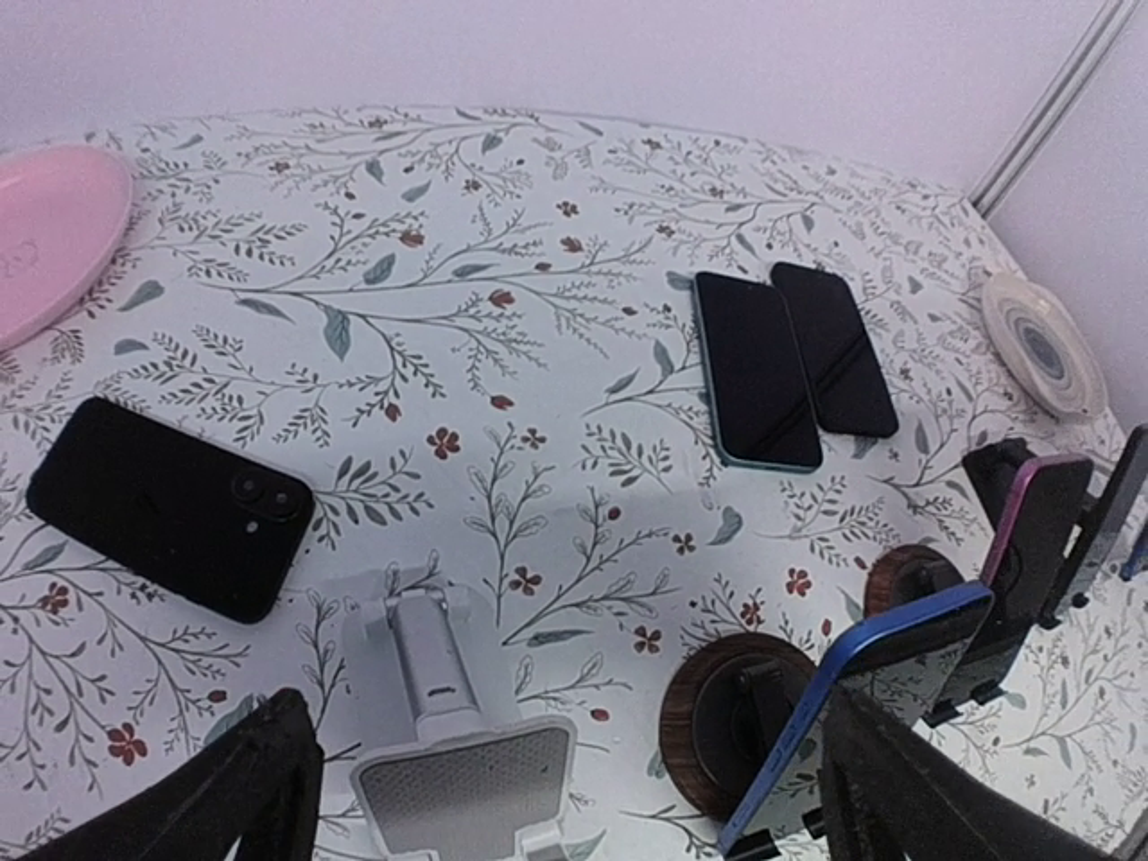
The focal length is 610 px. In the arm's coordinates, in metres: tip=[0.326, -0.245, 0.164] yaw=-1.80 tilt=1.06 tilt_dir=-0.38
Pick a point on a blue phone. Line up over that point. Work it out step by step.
Blue phone: pixel (899, 655)
Going straight down, the gripper lands at: (506, 751)
Offset right in the image: about 0.108 m
Offset up in the image: about 0.019 m
Image right, in the arm's axes = (cos(yaw), sin(yaw)) = (cos(-1.80), sin(-1.80)) = (-0.227, -0.974)
Image up, in the arm's axes = (-sin(yaw), cos(yaw)) = (0.974, -0.227)
Move = offset right * image right + offset up * image up = 0.108 * (-0.227, -0.974) + 0.019 * (0.974, -0.227) = (-0.006, -0.110) m
Target = tip + move = (0.326, -0.245) + (-0.006, -0.110) = (0.320, -0.355) m
Length of the move = sqrt((-0.006)^2 + (-0.110)^2) = 0.110 m
Lined up before moving (within 0.02 m)? 0.110 >= 0.02, so no
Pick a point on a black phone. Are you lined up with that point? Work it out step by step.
Black phone: pixel (208, 524)
Going straight down, the gripper lands at: (506, 751)
Offset right in the image: about -0.127 m
Offset up in the image: about 0.085 m
Image right, in the arm's axes = (cos(yaw), sin(yaw)) = (cos(-1.80), sin(-1.80)) = (-0.227, -0.974)
Image up, in the arm's axes = (-sin(yaw), cos(yaw)) = (0.974, -0.227)
Move = offset right * image right + offset up * image up = -0.127 * (-0.227, -0.974) + 0.085 * (0.974, -0.227) = (0.112, 0.104) m
Target = tip + move = (0.326, -0.245) + (0.112, 0.104) = (0.438, -0.141) m
Length of the move = sqrt(0.112^2 + 0.104^2) = 0.153 m
Lined up (within 0.02 m)? 0.153 >= 0.02, so no
